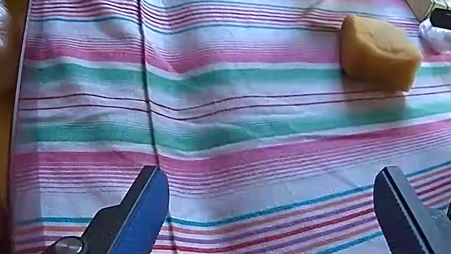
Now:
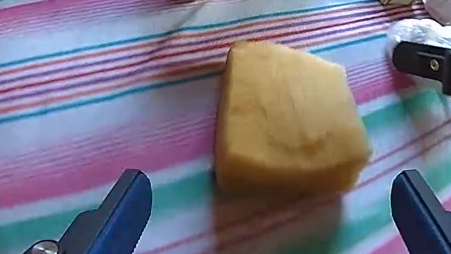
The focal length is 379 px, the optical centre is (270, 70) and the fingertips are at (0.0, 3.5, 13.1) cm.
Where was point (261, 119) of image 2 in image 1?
[372, 38]
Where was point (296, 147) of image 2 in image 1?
[389, 49]
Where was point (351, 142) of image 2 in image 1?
[413, 53]
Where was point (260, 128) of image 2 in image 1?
[372, 40]
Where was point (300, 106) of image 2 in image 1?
[388, 38]
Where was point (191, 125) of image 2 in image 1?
[326, 48]
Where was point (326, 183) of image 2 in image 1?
[401, 75]
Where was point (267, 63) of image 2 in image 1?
[370, 21]
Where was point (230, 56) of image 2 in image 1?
[351, 16]
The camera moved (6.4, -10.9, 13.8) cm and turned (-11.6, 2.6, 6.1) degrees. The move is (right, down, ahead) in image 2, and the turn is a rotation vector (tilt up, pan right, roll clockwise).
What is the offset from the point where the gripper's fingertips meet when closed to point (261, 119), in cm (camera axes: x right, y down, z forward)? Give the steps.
Match in image 1: (372, 38)
Lens distortion: small
Corrected for the turn = (372, 38) rotated by (11.6, -2.6, -6.1) degrees = (349, -51)
Disparity in y = -51 - 119 = -170 px
Pixels from centre = -51 - 70 = -121 px
Depth = (focal length · move down - pixels from centre · move ahead) / disparity = (379 · (-10.9) - (-121) · 13.8) / (-170) = (-4131.1 - (-1669.8)) / (-170) = -2461.3 / (-170) = 14.5 cm
Right of the camera = (x - centre x) · depth / focal length = (261 - 270) · 14.5 / 379 = -0.3 cm
Down from the camera = (y - centre y) · depth / focal length = (119 - 70) · 14.5 / 379 = 1.9 cm
Offset = (right, down, depth) - fingertips = (-0.3, 1.9, 14.5) - (0.0, 3.5, 13.1) = (-0.3, -1.6, 1.4) cm
Between the fingers? no
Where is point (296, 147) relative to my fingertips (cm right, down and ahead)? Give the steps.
Match in image 1: (389, 49)
Lens distortion: small
Corrected for the turn = (389, 49) rotated by (11.6, -2.6, -6.1) degrees = (367, -41)
Disparity in y = -41 - 147 = -188 px
Pixels from centre = -41 - 70 = -111 px
Depth = (focal length · move down - pixels from centre · move ahead) / disparity = (379 · (-10.9) - (-111) · 13.8) / (-188) = (-4131.1 - (-1531.8)) / (-188) = -2599.3 / (-188) = 13.8 cm
Right of the camera = (x - centre x) · depth / focal length = (296 - 270) · 13.8 / 379 = 0.9 cm
Down from the camera = (y - centre y) · depth / focal length = (147 - 70) · 13.8 / 379 = 2.8 cm
Offset = (right, down, depth) - fingertips = (0.9, 2.8, 13.8) - (0.0, 3.5, 13.1) = (0.9, -0.7, 0.7) cm
Between the fingers? maybe
